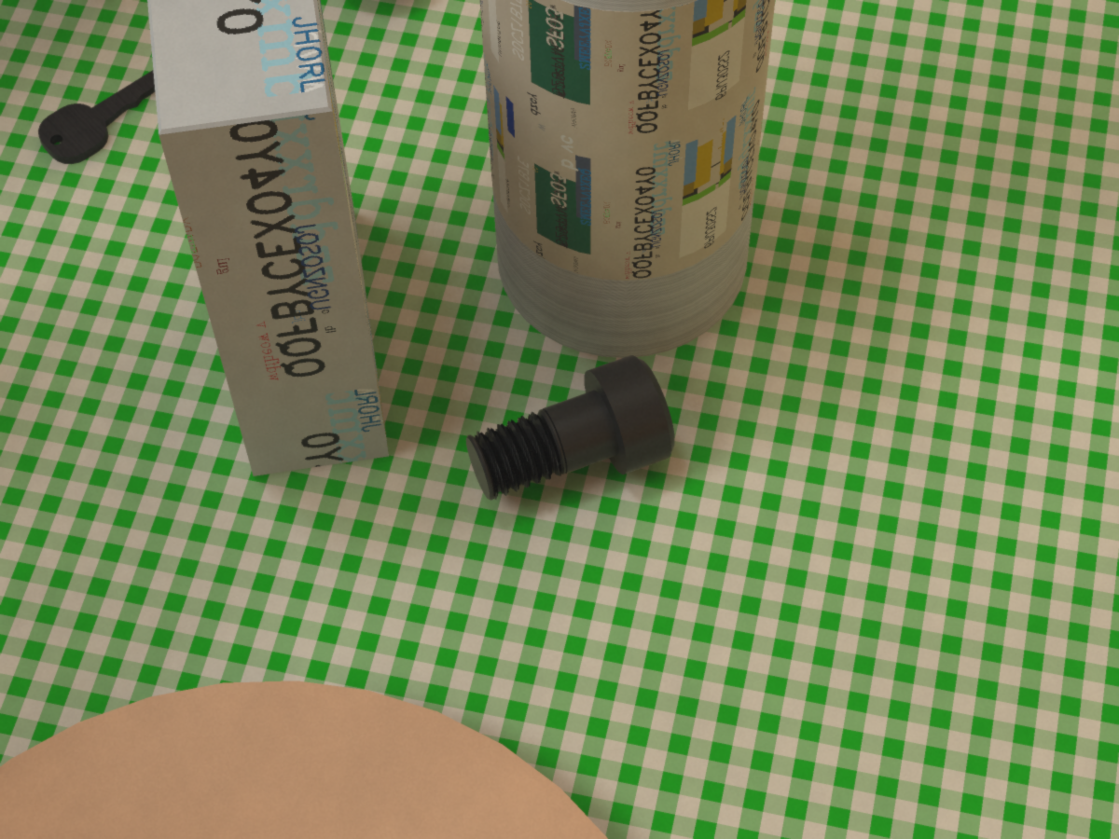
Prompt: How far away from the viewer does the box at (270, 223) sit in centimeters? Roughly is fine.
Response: 51 cm from the camera.

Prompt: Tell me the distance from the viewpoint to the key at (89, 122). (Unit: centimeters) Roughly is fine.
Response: About 67 cm from the camera.

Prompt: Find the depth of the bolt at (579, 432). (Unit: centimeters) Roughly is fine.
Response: I'd estimate 59 cm.

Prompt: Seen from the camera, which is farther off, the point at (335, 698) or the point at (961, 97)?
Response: I think the point at (961, 97).

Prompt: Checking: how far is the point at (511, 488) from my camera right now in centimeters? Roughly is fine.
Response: I'd estimate 60 cm.

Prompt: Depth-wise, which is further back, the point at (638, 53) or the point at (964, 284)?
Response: The point at (964, 284) is further.

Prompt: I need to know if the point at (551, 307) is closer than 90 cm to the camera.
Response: Yes.

